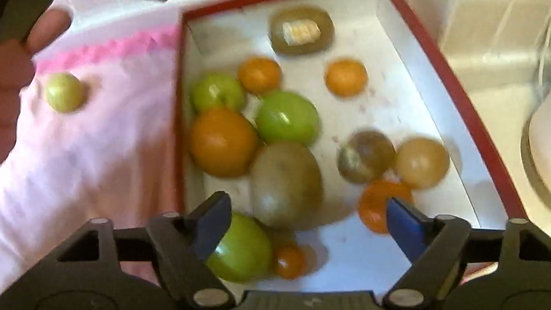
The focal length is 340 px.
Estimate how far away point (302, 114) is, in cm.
27.1
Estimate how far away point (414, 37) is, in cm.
31.4
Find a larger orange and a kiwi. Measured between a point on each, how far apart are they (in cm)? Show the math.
Larger orange: at (372, 207), depth ≈ 23.9 cm
Kiwi: at (285, 174), depth ≈ 23.1 cm
Offset in the image plane ≈ 6.8 cm
Depth offset = 23.9 − 23.1 = 0.8 cm
Distance = √(offset in the image plane² + depth offset²) = √(6.8² + 0.8²) = 6.8 cm
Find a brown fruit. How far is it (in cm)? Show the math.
Pixel: (421, 158)
Opposite edges: (418, 188), (426, 138)
Apparent span = √((426 − 418)² + (188 − 138)²) = 51 px
Actual span ≈ 3.9 cm
Depth = focal length × actual span ÷ apparent span = 340 × 3.9 ÷ 51 = 26.0 cm
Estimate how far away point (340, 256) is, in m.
0.246
